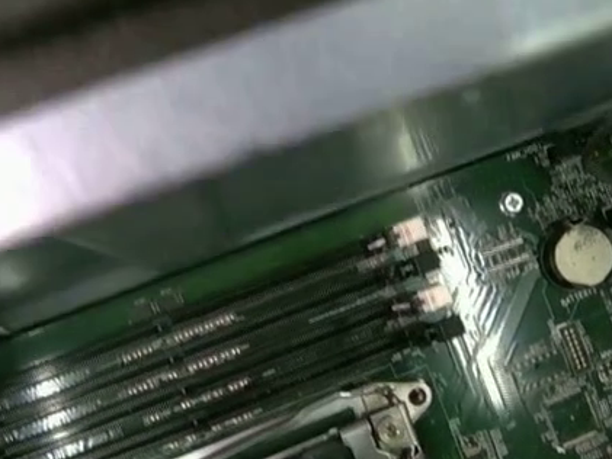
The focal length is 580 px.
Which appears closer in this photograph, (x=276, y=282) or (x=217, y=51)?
(x=217, y=51)

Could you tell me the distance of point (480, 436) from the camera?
18.1 centimetres

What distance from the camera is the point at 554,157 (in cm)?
19.6

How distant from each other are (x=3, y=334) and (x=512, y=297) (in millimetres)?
160

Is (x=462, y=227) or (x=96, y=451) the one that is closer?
(x=96, y=451)

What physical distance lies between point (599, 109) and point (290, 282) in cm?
11.4

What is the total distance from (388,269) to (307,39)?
14.8 cm

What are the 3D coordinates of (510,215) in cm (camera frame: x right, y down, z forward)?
(6.7, -0.4, 19.2)

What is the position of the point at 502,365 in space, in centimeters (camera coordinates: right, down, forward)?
(6.3, 4.4, 18.5)

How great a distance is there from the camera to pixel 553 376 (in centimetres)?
18.6

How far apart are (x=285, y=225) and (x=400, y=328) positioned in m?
0.048

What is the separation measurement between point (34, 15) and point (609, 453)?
20.9 cm

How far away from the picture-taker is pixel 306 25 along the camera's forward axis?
1.37 inches

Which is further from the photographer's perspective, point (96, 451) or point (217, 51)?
point (96, 451)

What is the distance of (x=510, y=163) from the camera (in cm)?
19.4

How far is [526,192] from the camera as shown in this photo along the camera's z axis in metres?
0.193

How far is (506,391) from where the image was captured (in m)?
0.184

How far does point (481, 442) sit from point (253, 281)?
0.293ft

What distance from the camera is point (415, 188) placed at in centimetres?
18.8

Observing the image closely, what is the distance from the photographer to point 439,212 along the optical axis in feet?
0.621

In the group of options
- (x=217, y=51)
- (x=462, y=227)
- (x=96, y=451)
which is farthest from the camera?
(x=462, y=227)

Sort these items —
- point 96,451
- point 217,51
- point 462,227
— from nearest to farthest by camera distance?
point 217,51 → point 96,451 → point 462,227

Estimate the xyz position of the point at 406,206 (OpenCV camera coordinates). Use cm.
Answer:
(3.2, -0.7, 18.8)
